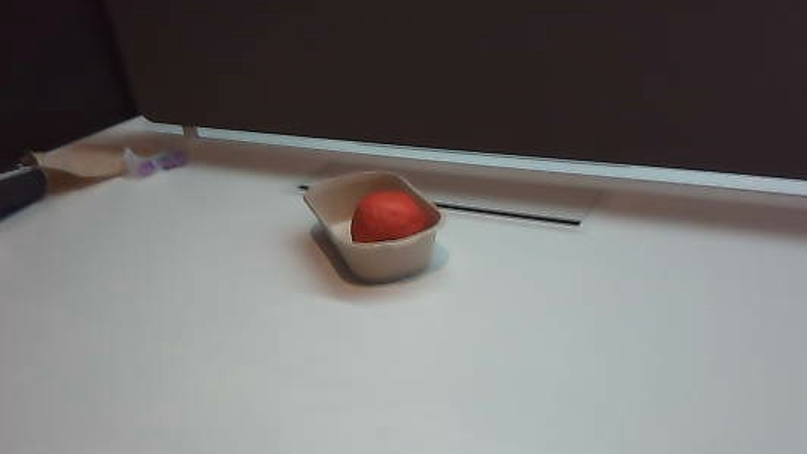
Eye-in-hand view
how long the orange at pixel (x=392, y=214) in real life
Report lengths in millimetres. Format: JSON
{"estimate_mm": 83}
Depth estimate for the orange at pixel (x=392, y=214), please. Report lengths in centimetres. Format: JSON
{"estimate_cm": 63.9}
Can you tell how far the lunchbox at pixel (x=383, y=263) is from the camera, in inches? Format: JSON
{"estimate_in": 25.0}
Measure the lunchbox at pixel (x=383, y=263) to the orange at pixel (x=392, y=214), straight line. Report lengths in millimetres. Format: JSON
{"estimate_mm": 46}
